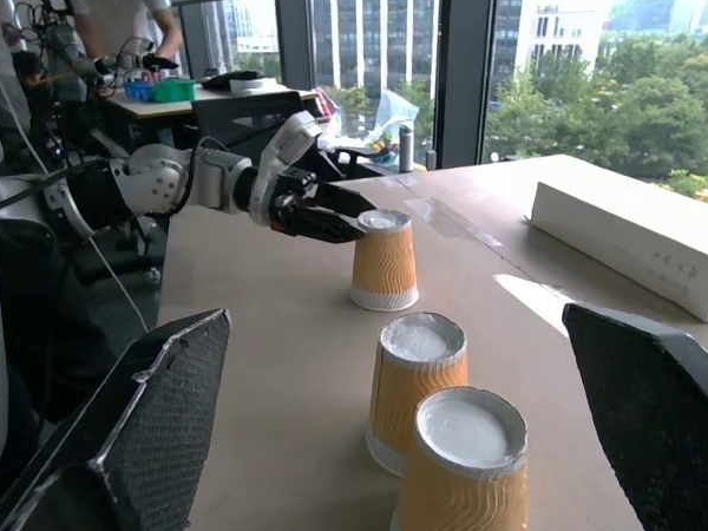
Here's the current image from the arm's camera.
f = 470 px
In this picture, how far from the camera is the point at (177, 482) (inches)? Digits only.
2.8

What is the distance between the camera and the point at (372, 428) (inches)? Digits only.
12.0

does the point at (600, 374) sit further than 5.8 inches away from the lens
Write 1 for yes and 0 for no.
0

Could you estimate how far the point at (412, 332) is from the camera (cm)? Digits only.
29.8

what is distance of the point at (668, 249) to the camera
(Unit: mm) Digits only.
454

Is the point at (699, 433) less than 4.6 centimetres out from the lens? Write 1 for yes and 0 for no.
0

